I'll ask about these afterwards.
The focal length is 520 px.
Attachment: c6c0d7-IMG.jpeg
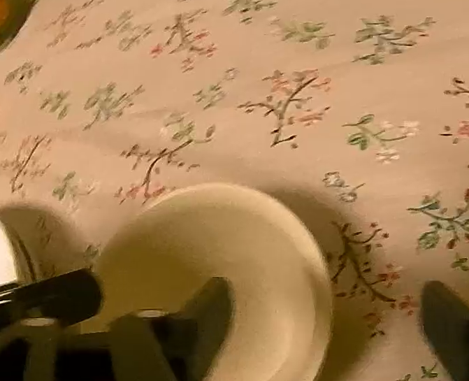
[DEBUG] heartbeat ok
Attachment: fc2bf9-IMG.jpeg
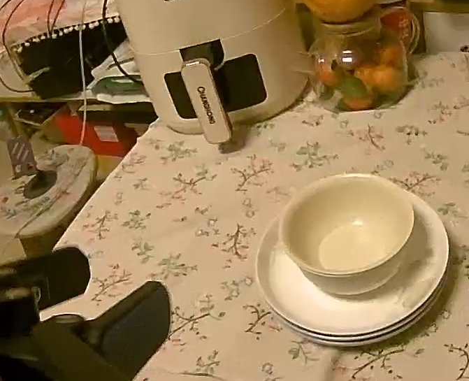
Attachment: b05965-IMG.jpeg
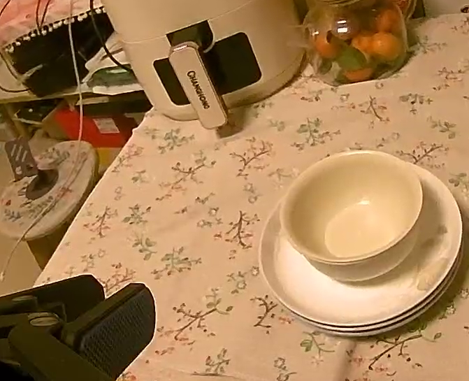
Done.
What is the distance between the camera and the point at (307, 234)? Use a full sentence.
The depth of the point at (307, 234) is 43.9 cm.
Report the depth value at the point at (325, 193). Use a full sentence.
Measured from the camera, the point at (325, 193) is 45.5 cm away.
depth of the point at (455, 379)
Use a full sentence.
The point at (455, 379) sits 35.2 cm from the camera.
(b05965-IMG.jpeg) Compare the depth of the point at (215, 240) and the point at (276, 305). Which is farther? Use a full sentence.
Looking at the point at (215, 240) and the point at (276, 305), the one further back is the point at (215, 240).
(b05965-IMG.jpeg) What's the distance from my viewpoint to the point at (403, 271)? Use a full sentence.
Measured from the camera, the point at (403, 271) is 41.0 cm away.
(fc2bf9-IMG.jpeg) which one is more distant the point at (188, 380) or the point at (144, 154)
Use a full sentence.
Looking at the point at (188, 380) and the point at (144, 154), the one further back is the point at (144, 154).
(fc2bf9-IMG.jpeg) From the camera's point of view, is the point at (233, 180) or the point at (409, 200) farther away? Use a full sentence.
Of the point at (409, 200) and the point at (233, 180), the more remote from the camera is the point at (233, 180).
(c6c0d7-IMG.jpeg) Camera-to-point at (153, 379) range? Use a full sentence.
The distance from the camera to the point at (153, 379) is 7.3 cm.
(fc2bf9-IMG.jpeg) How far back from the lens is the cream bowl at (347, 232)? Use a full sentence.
The z-distance from the camera to the cream bowl at (347, 232) is 47.9 cm.
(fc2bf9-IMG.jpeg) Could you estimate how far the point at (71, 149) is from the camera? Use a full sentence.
The picture puts the point at (71, 149) at a depth of 113.4 cm.
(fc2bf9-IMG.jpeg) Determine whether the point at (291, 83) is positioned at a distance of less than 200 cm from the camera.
yes
